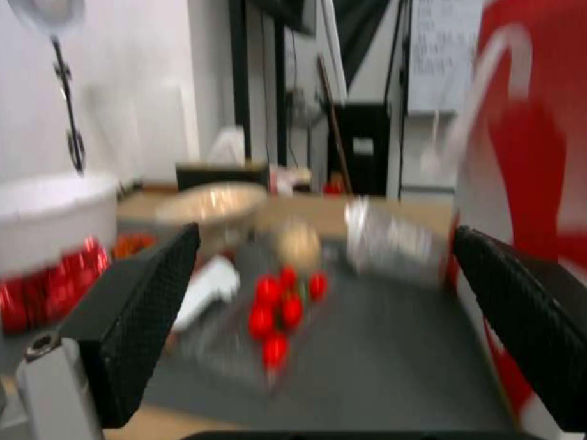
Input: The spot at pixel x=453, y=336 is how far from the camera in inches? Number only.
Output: 15.1
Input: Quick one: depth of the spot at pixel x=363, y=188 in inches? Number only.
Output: 110.9
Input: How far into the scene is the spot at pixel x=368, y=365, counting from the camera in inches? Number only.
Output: 13.7
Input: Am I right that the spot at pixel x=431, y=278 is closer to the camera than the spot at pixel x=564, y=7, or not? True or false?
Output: False
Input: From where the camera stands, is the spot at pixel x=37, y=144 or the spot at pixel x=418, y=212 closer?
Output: spot at pixel x=418, y=212
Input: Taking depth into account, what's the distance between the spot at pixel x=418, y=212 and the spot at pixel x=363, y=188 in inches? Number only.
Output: 82.7
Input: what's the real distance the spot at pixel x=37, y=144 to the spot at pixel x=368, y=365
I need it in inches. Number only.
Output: 47.0
